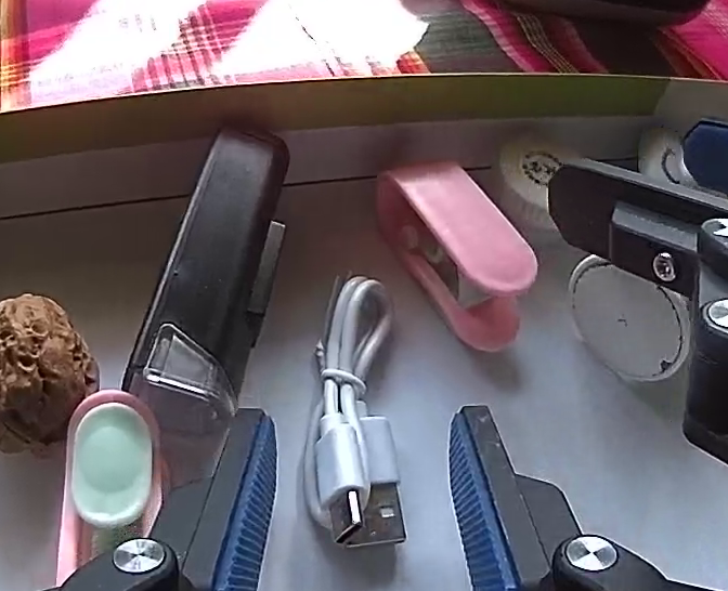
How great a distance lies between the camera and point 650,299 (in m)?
0.136

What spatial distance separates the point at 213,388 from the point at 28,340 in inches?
1.36

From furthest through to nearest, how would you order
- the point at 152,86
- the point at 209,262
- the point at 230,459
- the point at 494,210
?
1. the point at 152,86
2. the point at 494,210
3. the point at 209,262
4. the point at 230,459

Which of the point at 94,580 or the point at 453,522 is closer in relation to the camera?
the point at 94,580

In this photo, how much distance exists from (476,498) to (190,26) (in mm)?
179

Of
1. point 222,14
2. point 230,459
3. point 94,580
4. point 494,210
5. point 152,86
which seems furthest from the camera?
point 222,14

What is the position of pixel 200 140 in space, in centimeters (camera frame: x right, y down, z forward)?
(-3.8, -3.6, 14.9)

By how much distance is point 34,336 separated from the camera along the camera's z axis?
108 mm

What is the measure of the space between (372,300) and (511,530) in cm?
7.5

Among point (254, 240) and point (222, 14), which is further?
point (222, 14)

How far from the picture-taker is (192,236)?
0.411 ft

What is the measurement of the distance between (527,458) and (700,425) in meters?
0.069

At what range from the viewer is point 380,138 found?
165 millimetres

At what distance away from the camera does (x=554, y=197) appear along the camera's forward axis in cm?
13.4

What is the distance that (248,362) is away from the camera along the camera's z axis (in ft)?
0.467

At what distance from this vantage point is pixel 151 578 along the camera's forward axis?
7.5 centimetres

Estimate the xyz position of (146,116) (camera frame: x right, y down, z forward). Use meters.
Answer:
(-0.048, -0.039, 0.139)

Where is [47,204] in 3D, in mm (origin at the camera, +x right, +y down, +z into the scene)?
(-77, -22, 149)

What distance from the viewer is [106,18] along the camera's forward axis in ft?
0.662

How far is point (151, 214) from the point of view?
158mm

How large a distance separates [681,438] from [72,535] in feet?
0.443

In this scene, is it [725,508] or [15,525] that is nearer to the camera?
[15,525]

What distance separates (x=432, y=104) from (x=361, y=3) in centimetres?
9.1
